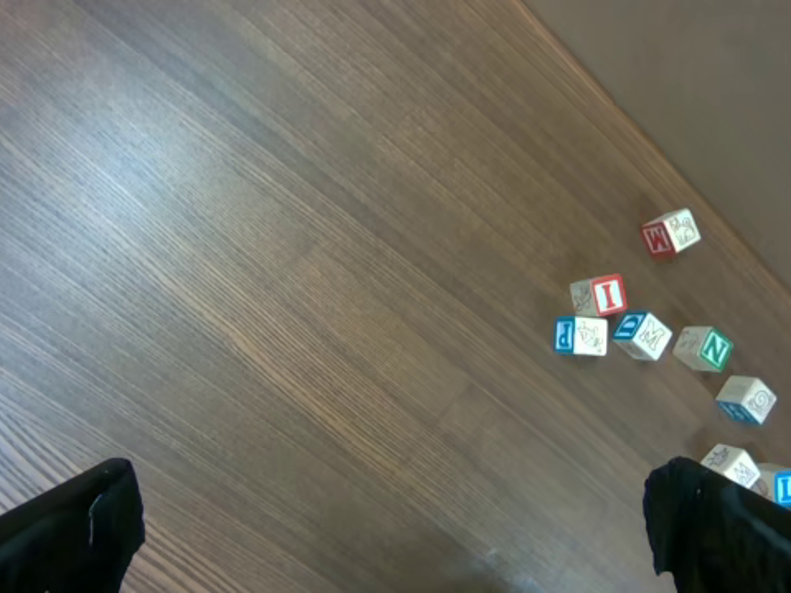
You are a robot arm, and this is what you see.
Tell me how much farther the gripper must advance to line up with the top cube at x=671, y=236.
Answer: about 36.5 cm
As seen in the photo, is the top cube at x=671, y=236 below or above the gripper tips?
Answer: above
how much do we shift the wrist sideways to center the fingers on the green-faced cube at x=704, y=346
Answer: 26.1 cm right
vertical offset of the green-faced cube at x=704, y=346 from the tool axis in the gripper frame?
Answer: 16.9 cm down
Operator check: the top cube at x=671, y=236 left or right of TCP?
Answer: right
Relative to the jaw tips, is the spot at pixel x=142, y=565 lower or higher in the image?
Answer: lower
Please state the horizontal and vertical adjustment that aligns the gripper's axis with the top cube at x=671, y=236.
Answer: 23.1 cm right, then 8.3 cm down
